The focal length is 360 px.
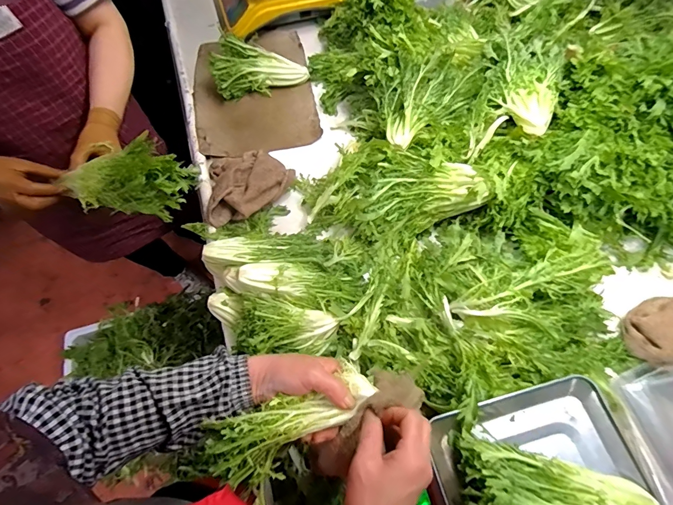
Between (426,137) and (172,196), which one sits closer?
(172,196)

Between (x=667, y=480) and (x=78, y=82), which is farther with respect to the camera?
(x=78, y=82)

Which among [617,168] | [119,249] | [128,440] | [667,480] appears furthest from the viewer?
[119,249]

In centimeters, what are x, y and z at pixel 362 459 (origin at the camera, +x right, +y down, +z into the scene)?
(2.4, 19.1, 33.6)

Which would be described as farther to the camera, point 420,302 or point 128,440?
point 420,302

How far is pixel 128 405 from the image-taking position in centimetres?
37.8

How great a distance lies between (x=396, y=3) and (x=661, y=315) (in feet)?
2.571

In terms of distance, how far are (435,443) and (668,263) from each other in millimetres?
563

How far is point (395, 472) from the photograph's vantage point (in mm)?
326

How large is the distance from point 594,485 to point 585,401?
10.3cm

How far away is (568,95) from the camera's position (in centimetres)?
70.0

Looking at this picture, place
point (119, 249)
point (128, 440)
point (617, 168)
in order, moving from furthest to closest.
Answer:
point (119, 249)
point (617, 168)
point (128, 440)

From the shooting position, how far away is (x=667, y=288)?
65.6cm

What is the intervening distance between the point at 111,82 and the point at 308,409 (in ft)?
2.177

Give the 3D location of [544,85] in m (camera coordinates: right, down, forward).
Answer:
(0.397, -0.318, 0.696)

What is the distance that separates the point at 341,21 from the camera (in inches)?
35.42

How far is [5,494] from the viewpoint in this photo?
0.726 ft

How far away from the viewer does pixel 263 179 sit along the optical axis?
2.342 feet

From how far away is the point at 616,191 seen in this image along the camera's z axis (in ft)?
1.925

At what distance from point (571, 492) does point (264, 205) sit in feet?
2.026

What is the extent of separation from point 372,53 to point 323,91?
17.8 cm

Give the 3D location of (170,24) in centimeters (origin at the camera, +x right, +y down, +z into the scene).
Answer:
(-44.0, -60.5, 96.5)

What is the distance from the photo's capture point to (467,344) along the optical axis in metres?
0.529
